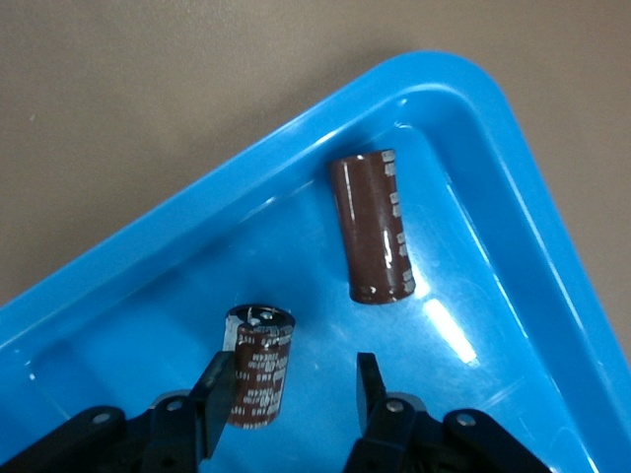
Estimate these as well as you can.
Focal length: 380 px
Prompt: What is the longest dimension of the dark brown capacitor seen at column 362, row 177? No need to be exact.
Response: ~6 centimeters

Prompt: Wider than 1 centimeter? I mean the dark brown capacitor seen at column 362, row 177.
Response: yes

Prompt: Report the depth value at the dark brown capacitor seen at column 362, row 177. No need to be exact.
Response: ~15 centimeters

